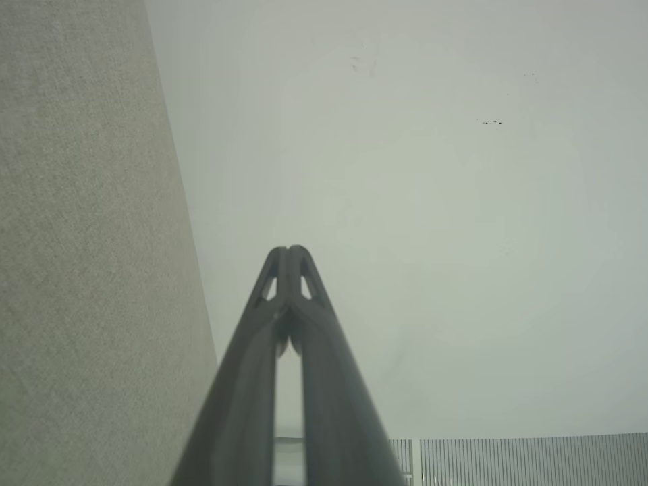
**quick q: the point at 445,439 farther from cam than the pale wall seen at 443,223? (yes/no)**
yes

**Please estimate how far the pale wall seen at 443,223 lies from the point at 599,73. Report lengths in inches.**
approximately 14.4 inches

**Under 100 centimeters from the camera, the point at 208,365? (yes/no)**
yes

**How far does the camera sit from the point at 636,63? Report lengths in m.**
approximately 0.556 meters

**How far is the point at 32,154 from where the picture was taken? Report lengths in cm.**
approximately 15.5 centimeters

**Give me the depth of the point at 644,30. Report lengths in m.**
approximately 0.526 meters

